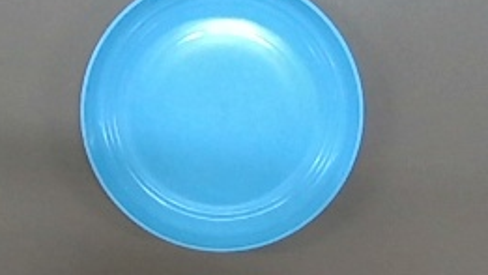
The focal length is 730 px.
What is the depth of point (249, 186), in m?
0.533
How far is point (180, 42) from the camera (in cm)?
51.3
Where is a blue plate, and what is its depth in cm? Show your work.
Pixel: (219, 111)
Opposite edges: (81, 112), (363, 112)
Size in pixels = 363 − 81 = 282 px
True size ≈ 19.7 cm
Depth = focal length × true size ÷ size in pixels = 730 × 19.7 ÷ 282 = 51.0 cm
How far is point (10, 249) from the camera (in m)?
0.550
